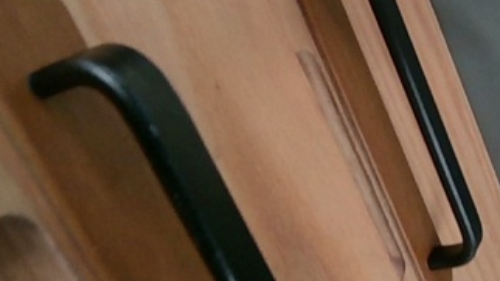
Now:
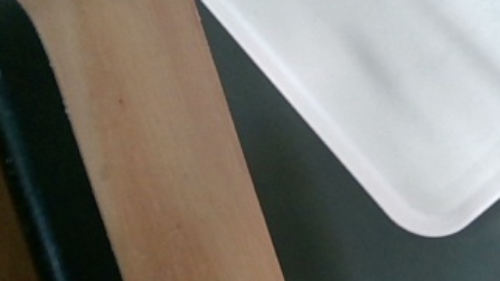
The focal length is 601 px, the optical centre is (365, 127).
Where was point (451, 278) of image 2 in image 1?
out of view
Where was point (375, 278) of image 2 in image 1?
out of view
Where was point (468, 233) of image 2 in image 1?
out of view
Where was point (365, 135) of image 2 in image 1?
out of view
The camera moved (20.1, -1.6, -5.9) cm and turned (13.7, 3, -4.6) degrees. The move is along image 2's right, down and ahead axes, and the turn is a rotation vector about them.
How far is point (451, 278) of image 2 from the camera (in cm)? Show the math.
Match in image 1: out of view, so can't triangulate
Depth by eye ≈ 37.0 cm
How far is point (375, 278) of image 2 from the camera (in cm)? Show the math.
Match in image 1: out of view, so can't triangulate
Depth by eye ≈ 39.2 cm
